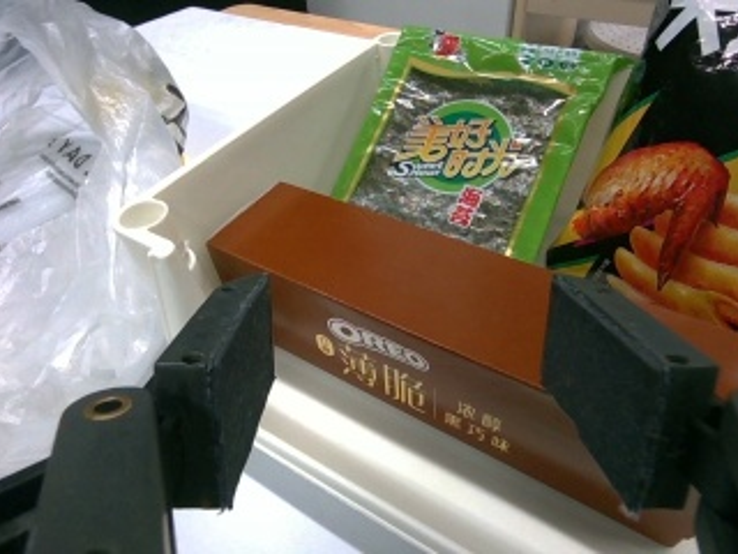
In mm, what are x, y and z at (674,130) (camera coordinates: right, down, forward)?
(101, -48, 165)

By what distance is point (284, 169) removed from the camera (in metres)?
0.23

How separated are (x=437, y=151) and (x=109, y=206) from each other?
0.15 meters

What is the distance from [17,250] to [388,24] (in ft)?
5.23

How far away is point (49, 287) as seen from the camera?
18.7 centimetres

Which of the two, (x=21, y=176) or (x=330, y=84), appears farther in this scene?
(x=21, y=176)

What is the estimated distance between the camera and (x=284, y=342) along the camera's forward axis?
213mm

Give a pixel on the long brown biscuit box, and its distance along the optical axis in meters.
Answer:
(434, 335), 0.156 meters

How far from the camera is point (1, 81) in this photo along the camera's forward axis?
0.34 metres

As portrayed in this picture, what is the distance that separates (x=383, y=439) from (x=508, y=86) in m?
0.17

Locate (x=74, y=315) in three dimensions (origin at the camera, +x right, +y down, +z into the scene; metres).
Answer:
(-0.110, 0.014, 0.186)

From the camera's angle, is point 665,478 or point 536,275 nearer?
point 665,478

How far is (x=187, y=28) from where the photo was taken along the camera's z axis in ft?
1.80

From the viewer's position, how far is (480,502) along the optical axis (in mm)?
166

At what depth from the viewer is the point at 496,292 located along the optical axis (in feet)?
0.55

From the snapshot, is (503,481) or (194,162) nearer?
(503,481)

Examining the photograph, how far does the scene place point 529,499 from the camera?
16.6 centimetres

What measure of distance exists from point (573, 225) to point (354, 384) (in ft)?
0.36
